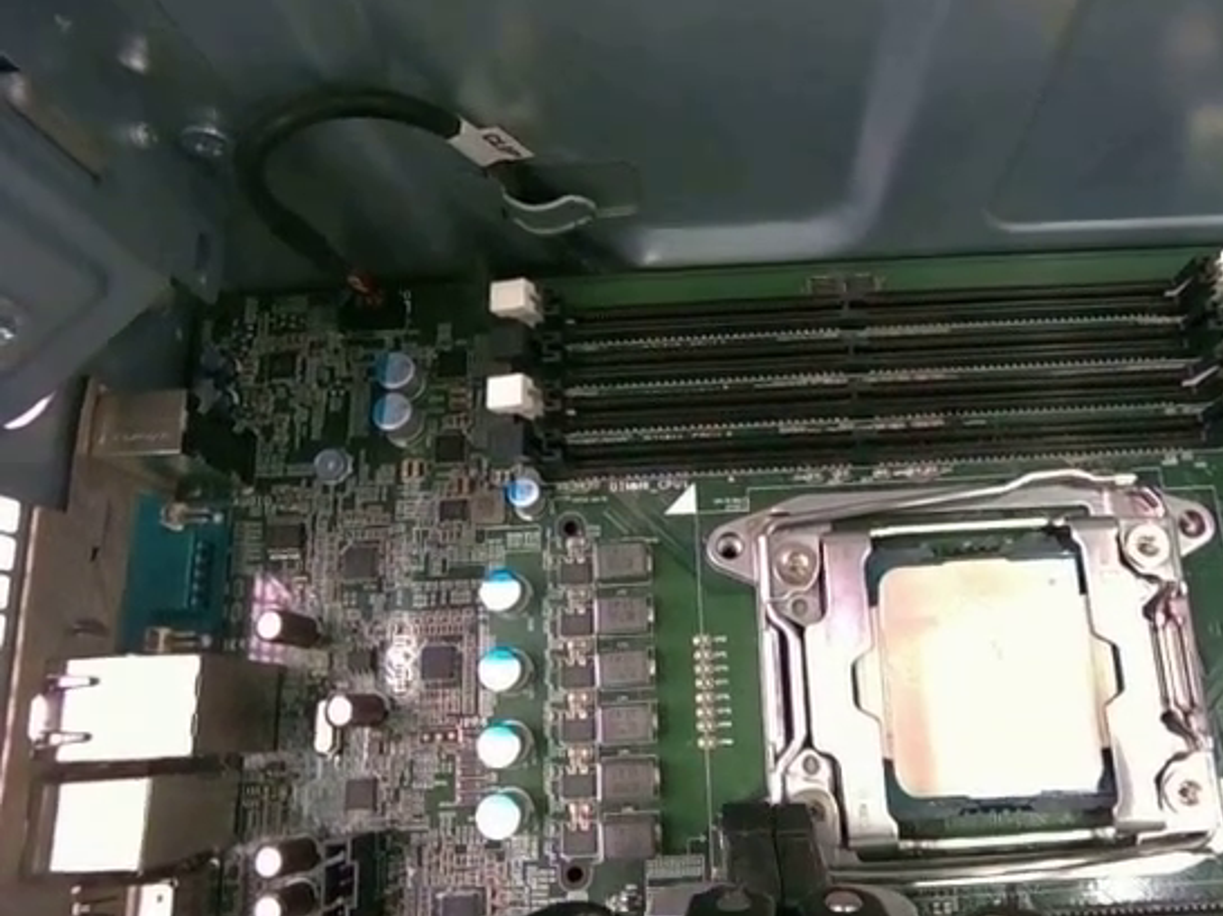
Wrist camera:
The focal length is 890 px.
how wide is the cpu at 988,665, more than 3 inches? no
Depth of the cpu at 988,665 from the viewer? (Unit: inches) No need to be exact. 7
